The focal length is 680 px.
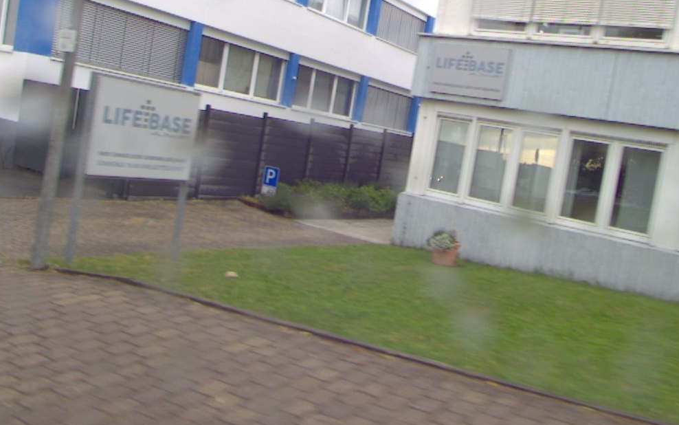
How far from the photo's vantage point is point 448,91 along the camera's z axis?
12830mm

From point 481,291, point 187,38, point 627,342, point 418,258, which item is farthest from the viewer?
point 187,38

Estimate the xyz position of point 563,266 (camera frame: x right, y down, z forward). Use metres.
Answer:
(3.89, 0.89, 11.76)

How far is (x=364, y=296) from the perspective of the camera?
25.5 feet

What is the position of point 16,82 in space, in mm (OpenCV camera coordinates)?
(-7093, -2753, 14899)

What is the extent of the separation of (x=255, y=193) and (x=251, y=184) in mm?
319

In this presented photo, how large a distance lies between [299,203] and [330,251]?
3.85 meters

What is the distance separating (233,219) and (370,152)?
7.31 metres

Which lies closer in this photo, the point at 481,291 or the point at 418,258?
the point at 481,291

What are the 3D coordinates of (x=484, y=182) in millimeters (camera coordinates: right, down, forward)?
(2774, -549, 12910)

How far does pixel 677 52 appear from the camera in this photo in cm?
1056

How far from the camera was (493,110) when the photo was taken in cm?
1251

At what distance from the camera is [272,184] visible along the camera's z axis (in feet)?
49.6

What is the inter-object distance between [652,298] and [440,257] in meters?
3.45

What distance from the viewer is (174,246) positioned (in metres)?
8.30

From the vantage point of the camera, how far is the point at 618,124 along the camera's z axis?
11312 millimetres

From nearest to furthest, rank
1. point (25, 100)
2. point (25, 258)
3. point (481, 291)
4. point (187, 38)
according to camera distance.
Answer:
point (25, 258), point (481, 291), point (25, 100), point (187, 38)

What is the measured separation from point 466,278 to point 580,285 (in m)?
2.84

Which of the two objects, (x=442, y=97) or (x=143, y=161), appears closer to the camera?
(x=143, y=161)

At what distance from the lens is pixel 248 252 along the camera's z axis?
32.0 feet

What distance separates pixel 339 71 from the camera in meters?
24.4

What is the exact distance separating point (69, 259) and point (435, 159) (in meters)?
7.90

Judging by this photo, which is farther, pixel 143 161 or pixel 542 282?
pixel 542 282
